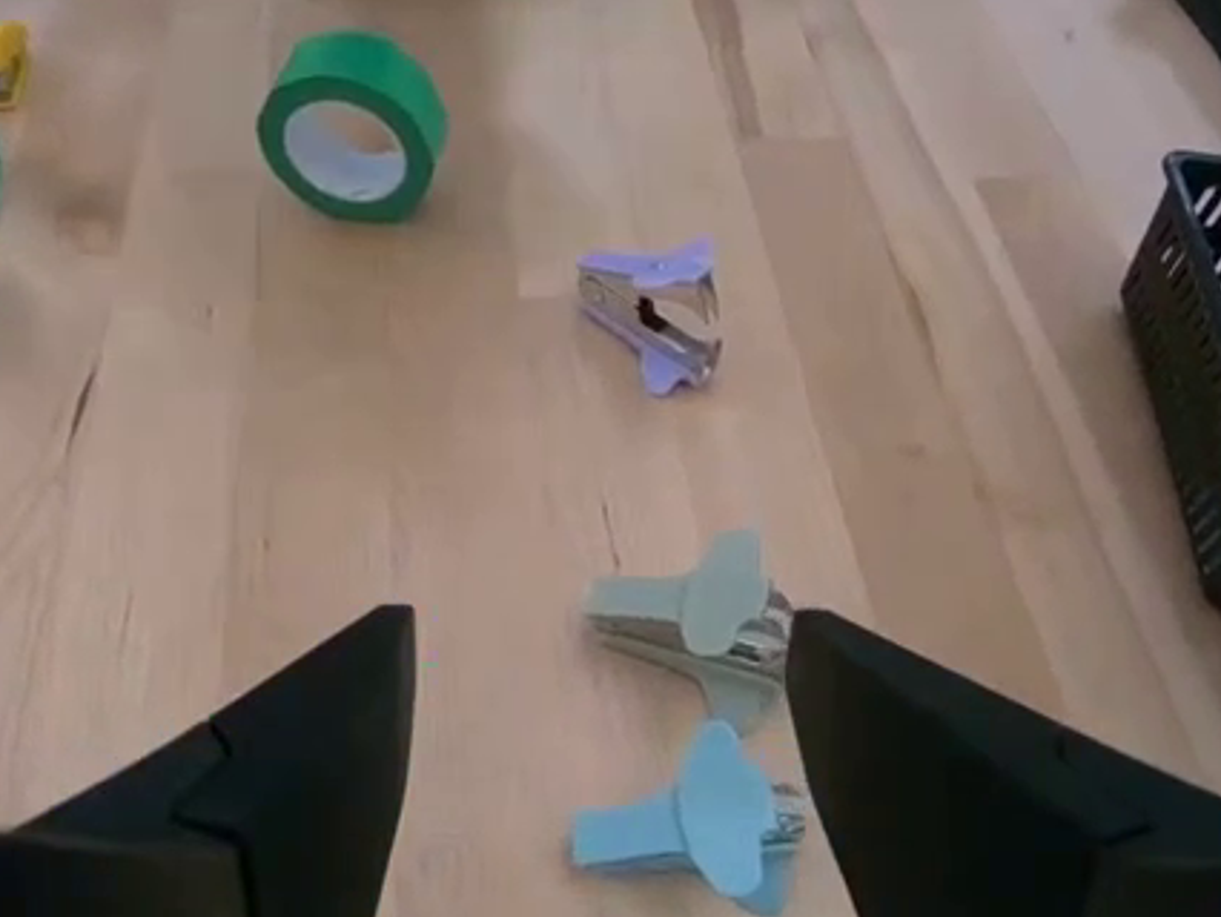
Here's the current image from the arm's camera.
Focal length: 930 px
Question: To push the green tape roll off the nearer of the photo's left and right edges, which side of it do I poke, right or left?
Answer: Right

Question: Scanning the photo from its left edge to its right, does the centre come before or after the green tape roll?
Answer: After

